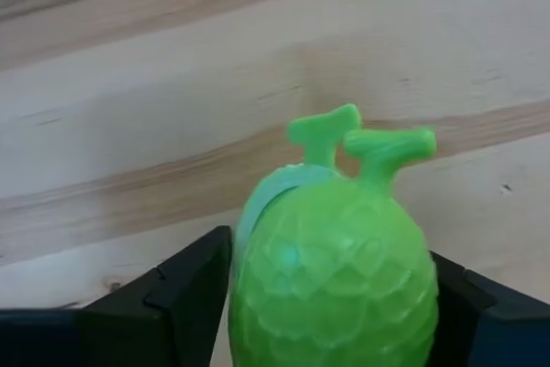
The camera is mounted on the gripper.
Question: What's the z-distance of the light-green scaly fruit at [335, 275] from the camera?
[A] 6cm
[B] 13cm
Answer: A

